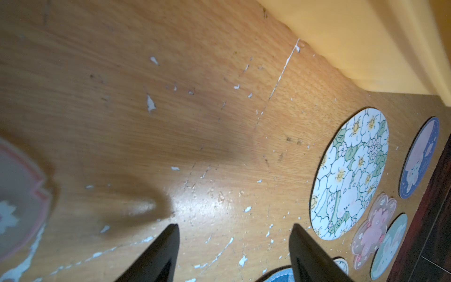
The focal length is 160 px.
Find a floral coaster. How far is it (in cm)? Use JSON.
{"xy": [353, 162], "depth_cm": 21.3}
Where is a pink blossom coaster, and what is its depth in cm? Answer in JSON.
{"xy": [368, 238], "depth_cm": 31.4}
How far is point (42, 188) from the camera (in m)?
0.073
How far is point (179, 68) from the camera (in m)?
0.088
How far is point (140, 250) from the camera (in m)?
0.102
